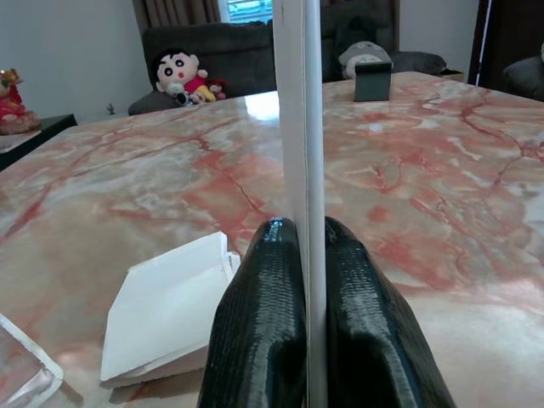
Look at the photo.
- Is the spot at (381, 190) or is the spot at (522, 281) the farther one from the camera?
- The spot at (381, 190).
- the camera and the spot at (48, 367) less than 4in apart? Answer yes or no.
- No.
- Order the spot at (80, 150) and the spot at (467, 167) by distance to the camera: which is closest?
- The spot at (467, 167).
